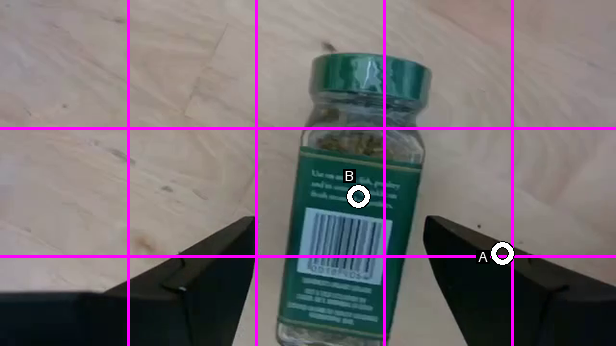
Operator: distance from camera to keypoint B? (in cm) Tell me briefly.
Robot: 10.2 centimetres from the camera.
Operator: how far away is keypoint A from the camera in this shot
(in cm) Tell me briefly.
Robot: 7.5 centimetres, roughly.
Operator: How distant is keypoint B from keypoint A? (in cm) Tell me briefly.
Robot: Looks like 4.2 centimetres.
